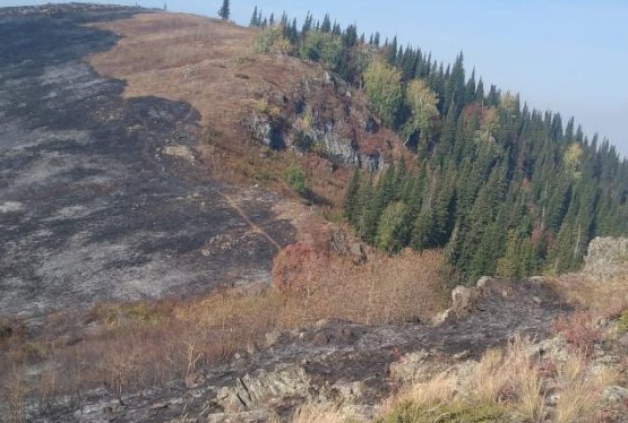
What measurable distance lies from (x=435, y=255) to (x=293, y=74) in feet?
122

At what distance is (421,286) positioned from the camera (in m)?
30.4

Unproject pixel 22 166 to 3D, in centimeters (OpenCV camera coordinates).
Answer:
(-2292, -352, 4859)

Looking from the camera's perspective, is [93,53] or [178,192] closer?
[178,192]

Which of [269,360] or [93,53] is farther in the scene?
[93,53]

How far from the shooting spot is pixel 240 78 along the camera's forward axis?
72.4 m

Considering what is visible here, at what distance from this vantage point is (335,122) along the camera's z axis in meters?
79.7

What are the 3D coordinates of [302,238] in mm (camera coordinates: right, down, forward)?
(-710, 1731, 39049)

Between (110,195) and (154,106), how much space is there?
64.5 ft

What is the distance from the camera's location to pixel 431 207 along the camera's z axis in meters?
56.1

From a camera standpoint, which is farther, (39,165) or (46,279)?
(39,165)

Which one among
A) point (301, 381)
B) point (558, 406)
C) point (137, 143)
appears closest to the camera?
point (558, 406)

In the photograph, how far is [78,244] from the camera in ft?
121

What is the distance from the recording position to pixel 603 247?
142ft

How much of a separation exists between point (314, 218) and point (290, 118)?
98.7 ft

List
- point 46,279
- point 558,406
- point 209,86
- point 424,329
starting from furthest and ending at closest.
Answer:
1. point 209,86
2. point 46,279
3. point 424,329
4. point 558,406

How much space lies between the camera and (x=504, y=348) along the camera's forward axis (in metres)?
12.4

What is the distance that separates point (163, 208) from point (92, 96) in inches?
1107

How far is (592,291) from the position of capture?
2115 centimetres

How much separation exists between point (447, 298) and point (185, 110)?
35.3 meters

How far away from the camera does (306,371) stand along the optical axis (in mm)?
11965

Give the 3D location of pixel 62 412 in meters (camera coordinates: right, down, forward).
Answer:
(-5.23, 4.19, 12.83)

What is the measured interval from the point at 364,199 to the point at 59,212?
25.4 m
